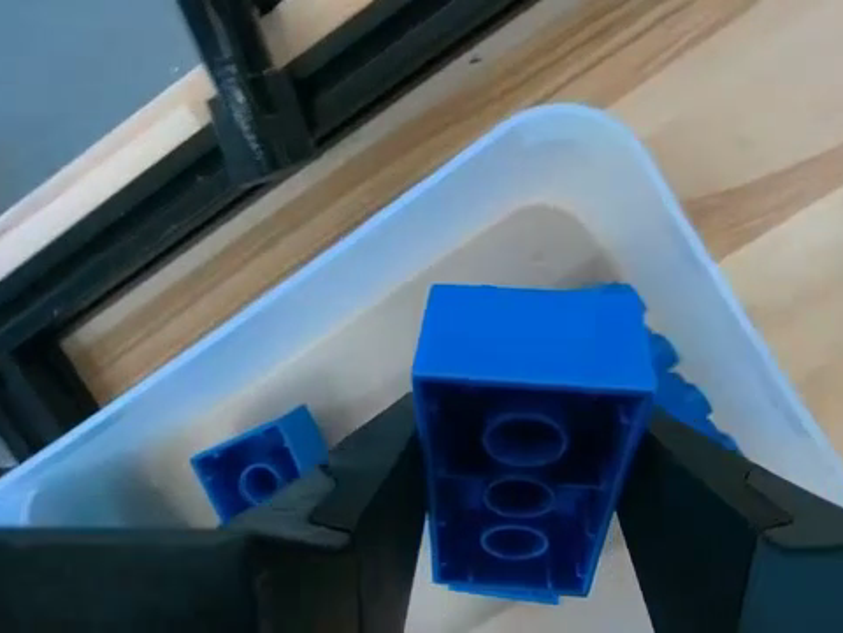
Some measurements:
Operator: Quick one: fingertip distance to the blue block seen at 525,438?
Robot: about 0.025 meters
